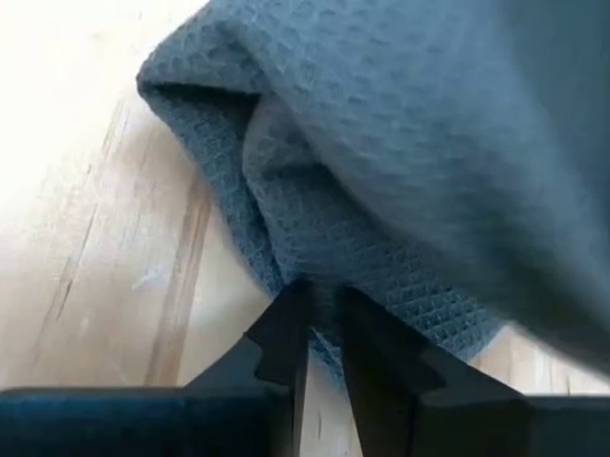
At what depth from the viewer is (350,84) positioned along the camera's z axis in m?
0.068

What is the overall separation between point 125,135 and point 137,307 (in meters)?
0.044

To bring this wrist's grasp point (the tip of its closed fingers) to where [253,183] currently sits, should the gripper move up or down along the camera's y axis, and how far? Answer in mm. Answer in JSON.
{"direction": "up", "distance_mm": 30}

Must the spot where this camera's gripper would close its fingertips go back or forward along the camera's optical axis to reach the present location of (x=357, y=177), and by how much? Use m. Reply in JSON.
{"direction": "back", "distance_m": 0.037}

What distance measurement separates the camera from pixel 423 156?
0.069 metres

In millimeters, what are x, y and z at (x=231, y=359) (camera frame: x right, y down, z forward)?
(-12, 21, 65)

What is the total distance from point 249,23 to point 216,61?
0.012 metres

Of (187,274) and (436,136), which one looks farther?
(187,274)

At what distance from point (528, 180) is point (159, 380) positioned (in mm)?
88

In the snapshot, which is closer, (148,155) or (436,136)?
(436,136)

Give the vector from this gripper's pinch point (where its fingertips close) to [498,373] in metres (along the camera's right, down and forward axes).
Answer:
(0.065, 0.034, 0.042)

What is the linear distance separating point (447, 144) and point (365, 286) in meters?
0.046

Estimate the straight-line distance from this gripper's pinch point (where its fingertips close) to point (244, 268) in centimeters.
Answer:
2.3

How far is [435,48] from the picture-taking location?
6.6 centimetres

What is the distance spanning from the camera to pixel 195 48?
78 mm

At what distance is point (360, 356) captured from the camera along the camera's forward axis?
0.084 meters

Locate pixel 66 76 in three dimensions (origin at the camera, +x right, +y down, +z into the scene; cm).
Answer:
(-5.9, -3.8, 9.9)

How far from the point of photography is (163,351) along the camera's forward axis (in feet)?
0.321

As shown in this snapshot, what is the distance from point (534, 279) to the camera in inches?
2.90

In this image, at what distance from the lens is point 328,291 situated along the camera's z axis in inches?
4.13

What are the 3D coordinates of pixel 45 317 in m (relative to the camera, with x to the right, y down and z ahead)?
(-0.057, 0.020, 0.087)

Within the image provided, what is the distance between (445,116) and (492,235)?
22 mm

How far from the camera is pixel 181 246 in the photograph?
0.344ft

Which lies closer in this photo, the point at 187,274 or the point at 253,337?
the point at 253,337

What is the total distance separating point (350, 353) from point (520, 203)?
46 mm
